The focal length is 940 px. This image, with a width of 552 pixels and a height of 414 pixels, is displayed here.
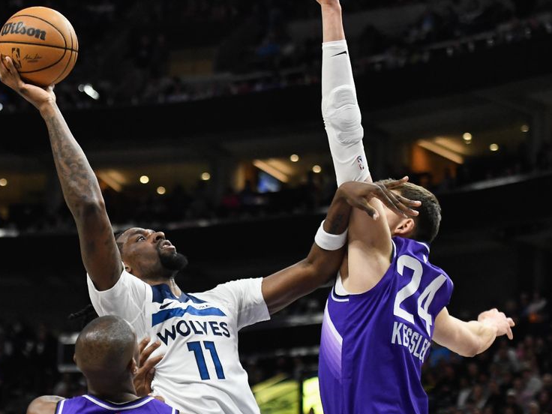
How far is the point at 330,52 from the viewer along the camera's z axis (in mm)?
4358

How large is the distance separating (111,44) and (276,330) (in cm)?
1238

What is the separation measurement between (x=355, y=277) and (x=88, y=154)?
23474 millimetres

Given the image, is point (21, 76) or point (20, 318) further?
point (20, 318)

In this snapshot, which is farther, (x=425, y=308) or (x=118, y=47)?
(x=118, y=47)

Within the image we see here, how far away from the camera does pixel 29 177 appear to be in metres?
29.0

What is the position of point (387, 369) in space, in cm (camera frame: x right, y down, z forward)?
(47, 68, 395)

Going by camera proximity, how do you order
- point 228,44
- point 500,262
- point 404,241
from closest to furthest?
1. point 404,241
2. point 500,262
3. point 228,44

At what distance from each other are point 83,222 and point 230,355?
1017 mm

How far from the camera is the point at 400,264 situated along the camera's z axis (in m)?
4.08

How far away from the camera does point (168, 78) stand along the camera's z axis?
2798cm

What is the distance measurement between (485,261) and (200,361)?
65.0 feet

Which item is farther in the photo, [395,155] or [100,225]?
[395,155]

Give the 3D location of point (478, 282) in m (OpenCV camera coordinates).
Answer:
(5.08, 1.89, 23.57)

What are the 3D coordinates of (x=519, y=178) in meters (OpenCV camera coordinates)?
(5.25, -0.61, 20.33)

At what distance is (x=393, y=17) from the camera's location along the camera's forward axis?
25417 mm

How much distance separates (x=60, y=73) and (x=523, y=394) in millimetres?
8858

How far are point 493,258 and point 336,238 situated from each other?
19.8 meters

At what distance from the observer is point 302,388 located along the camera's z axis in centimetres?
1414

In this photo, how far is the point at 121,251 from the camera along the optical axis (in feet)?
16.3

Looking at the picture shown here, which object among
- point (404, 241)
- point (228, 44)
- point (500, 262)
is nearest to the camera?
point (404, 241)

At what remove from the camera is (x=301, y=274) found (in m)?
4.72

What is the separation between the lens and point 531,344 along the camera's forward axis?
44.5 ft
